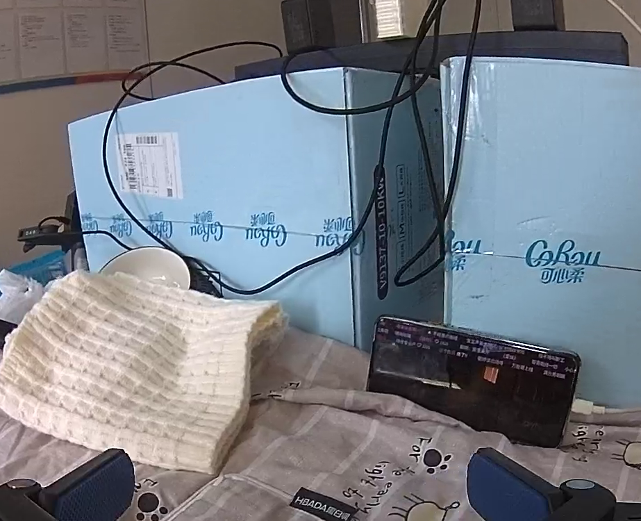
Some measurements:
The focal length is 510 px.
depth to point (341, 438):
35.2 centimetres
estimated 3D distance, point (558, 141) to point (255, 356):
28.5 centimetres
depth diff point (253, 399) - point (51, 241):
-36.1 centimetres
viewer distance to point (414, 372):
38.0 centimetres
